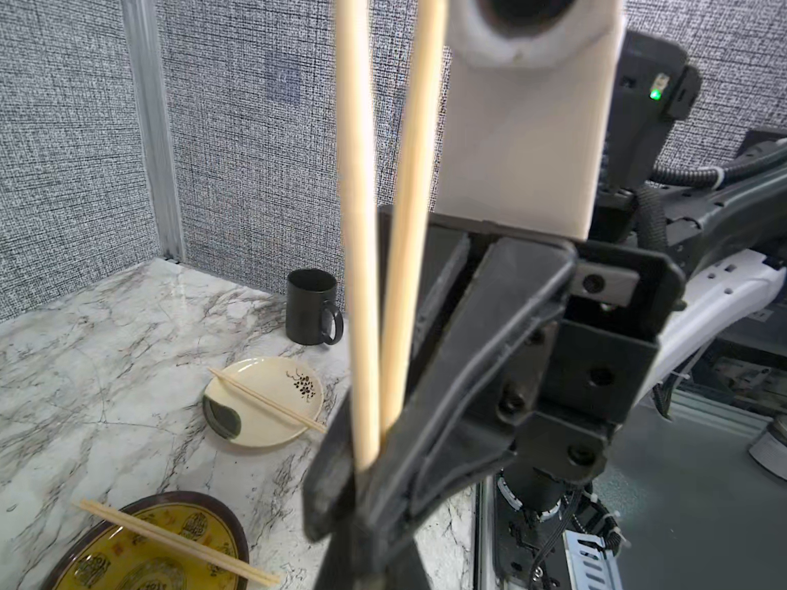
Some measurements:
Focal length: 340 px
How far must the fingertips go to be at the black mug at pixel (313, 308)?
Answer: 444 mm.
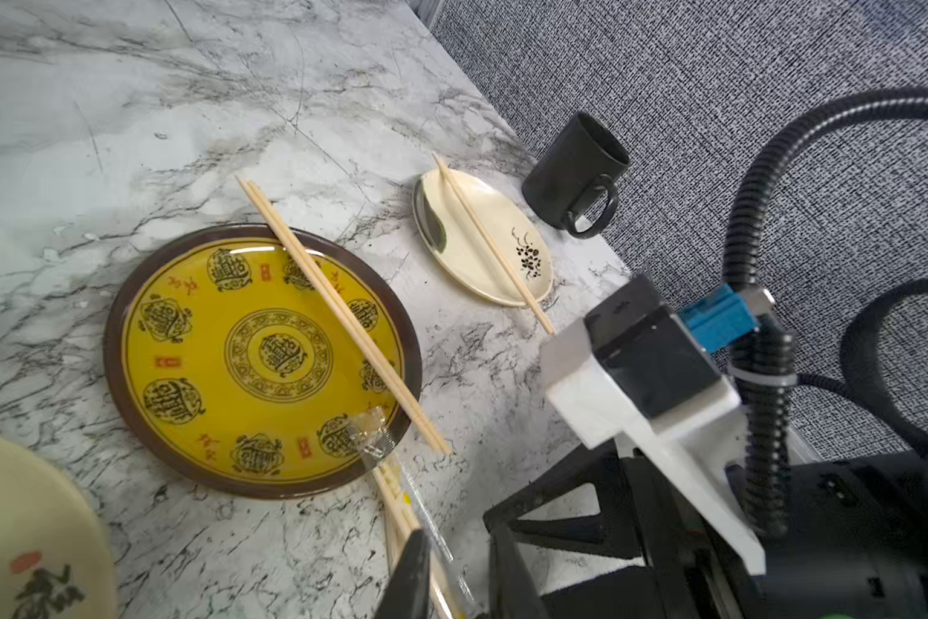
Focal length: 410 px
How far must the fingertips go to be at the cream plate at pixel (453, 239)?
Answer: 280 mm.
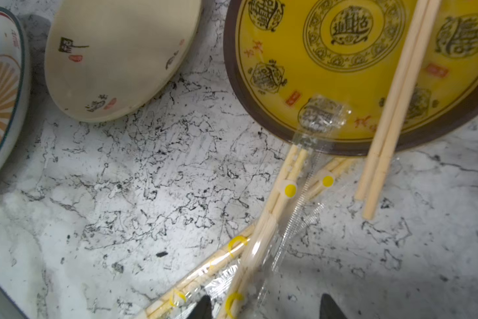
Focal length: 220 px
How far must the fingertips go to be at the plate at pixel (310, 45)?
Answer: 141 mm.
